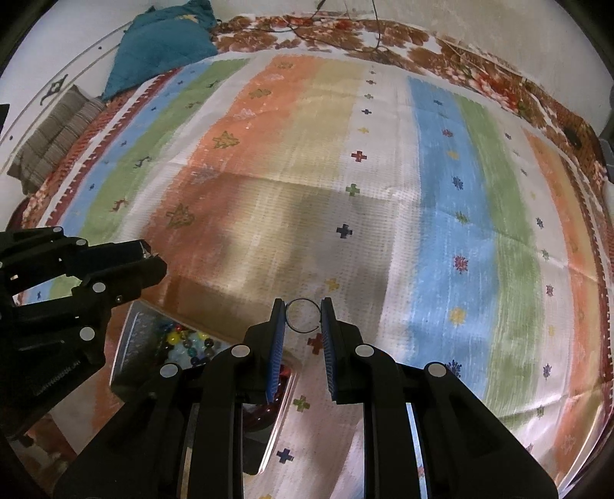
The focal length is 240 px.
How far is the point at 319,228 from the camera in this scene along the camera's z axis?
24.4 centimetres

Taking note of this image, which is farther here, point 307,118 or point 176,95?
point 176,95

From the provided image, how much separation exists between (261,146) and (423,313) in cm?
28.4

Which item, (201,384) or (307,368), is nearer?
(201,384)

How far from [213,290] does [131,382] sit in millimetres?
129

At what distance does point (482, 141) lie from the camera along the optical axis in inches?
12.20

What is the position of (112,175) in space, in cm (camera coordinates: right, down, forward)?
(-34.7, -13.5, 30.0)

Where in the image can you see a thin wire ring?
(302,316)

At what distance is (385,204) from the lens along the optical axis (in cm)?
25.2

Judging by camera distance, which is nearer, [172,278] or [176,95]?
[172,278]

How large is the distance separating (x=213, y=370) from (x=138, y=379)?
17.6cm

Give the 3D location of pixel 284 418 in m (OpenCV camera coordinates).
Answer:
(-0.020, 0.148, 0.170)

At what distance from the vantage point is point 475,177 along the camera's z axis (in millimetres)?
271

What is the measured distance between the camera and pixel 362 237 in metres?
0.238

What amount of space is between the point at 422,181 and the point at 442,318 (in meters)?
0.169

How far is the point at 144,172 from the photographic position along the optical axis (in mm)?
289

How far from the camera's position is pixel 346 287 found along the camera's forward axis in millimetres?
218

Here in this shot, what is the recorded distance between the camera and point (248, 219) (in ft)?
0.829
